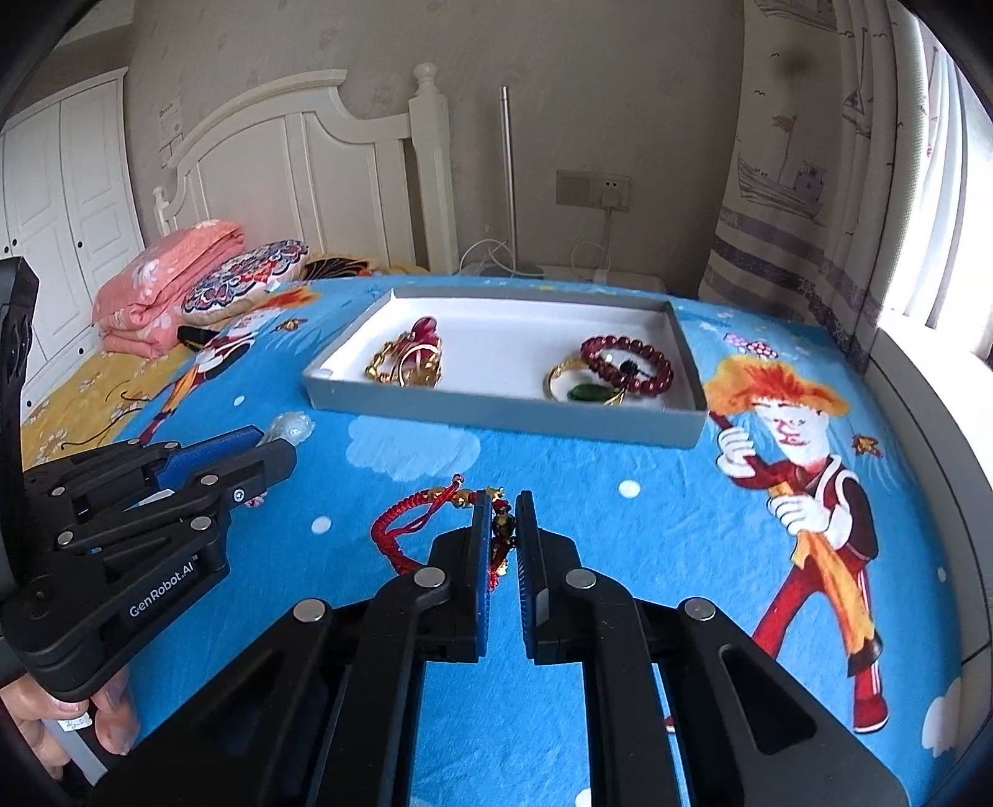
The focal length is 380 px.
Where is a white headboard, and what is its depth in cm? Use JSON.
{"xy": [284, 164], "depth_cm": 85.5}
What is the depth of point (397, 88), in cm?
69.9
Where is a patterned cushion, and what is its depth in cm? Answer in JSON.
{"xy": [242, 281], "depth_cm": 68.7}
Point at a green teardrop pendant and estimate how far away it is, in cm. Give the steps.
Location: (605, 393)
Edge pixels: (569, 391), (615, 394)
Size in the image = √((615 - 569)² + (394 - 391)²) = 46 px
Actual size ≈ 3.3 cm
Distance = focal length · actual size / size in the image = 380 · 3.3 / 46 = 27.3 cm
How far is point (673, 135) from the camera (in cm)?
62.6
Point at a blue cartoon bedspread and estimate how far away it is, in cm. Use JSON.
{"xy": [670, 522], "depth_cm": 19.1}
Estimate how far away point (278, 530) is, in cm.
19.9
